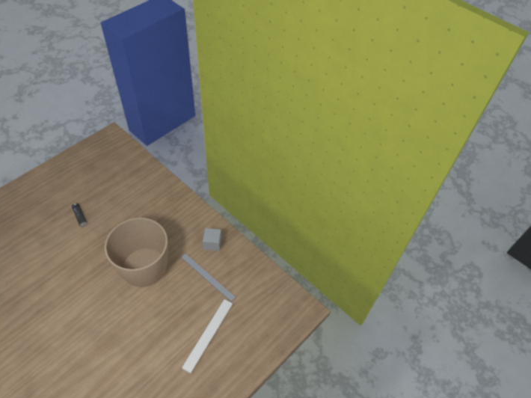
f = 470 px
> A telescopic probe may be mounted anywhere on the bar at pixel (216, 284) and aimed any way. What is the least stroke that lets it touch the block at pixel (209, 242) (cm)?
4.1
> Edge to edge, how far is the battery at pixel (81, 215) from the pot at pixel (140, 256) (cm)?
14.4
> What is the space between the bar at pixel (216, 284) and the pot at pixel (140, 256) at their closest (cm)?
3.7
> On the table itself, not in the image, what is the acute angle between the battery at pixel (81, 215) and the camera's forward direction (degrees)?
34
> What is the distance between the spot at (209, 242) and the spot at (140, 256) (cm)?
17.8
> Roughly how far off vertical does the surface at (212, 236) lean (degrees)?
90
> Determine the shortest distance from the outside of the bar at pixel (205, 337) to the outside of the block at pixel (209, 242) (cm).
14.0
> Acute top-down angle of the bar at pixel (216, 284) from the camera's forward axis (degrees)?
52
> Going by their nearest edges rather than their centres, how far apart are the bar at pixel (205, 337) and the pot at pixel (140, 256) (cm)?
16.2
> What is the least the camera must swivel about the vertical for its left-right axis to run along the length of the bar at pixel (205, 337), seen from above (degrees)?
63
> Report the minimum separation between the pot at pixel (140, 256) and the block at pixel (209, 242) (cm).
9.0
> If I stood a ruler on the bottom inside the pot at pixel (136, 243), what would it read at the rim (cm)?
11.4
